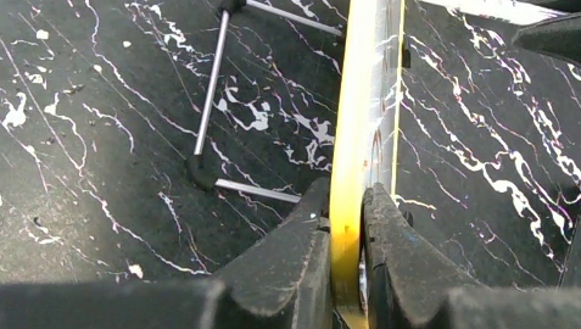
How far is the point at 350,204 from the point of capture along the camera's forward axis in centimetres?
11.6

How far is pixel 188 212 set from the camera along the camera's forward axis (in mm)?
341

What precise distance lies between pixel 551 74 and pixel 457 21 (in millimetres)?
158

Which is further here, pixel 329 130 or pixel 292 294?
pixel 329 130

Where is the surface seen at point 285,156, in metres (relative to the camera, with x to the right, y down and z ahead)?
(-0.002, -0.006, 0.388)

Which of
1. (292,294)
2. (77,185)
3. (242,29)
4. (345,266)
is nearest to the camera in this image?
(292,294)

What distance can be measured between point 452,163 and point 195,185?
241 millimetres

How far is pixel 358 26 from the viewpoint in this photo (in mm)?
129

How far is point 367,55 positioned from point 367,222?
0.140 ft

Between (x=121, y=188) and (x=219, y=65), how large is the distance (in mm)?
113

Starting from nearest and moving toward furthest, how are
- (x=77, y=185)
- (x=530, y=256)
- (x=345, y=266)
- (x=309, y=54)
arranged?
1. (x=345, y=266)
2. (x=77, y=185)
3. (x=309, y=54)
4. (x=530, y=256)

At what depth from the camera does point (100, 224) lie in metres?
0.315

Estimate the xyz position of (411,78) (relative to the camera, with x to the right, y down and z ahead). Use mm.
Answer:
(113, -80, 478)

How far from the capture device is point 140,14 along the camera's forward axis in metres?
0.367

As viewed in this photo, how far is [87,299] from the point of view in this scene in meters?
0.037

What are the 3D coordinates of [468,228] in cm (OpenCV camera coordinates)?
(15.8, 5.7, 45.4)

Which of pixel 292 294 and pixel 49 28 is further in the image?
pixel 49 28

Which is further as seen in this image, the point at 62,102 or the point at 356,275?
the point at 62,102

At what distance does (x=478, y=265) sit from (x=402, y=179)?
0.102 m

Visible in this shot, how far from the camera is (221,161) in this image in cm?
36.2

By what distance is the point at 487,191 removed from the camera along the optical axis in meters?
0.481

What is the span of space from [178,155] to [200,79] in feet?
0.193

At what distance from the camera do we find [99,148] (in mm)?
328
